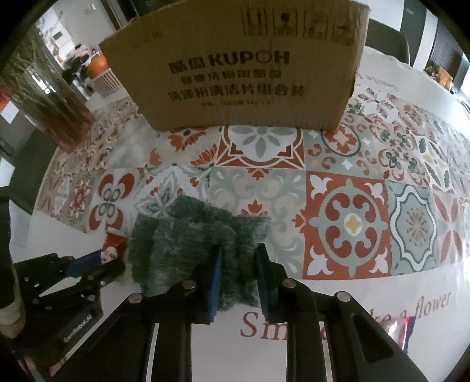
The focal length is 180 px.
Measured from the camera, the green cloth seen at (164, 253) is 5.4 inches away.
